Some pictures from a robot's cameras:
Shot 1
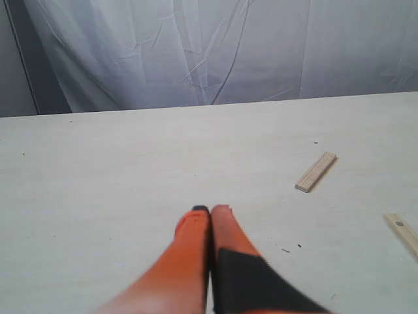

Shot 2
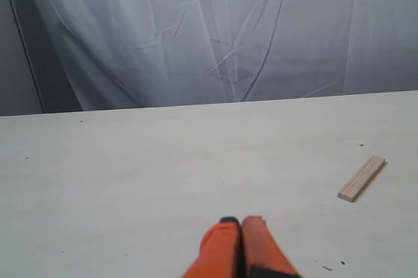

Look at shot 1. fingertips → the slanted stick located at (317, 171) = 39.4 cm
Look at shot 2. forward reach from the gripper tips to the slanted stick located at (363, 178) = 33.2 cm
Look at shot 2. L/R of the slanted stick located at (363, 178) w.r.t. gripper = right
